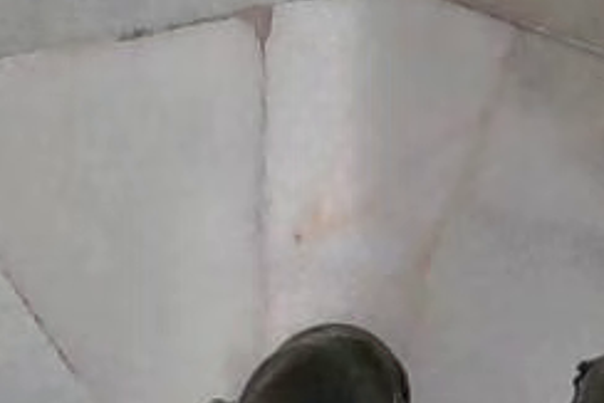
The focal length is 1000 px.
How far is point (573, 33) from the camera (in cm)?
63.9
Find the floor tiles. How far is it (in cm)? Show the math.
Position in the image: (85, 186)
Edges: (19, 293), (264, 130)
Size in the image = √((264 - 19)² + (293 - 130)²) = 294 px
True size ≈ 18.6 cm
Depth = focal length × true size / size in the image = 1000 × 18.6 / 294 = 63.3 cm
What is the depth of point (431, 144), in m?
0.64
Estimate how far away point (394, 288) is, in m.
0.64
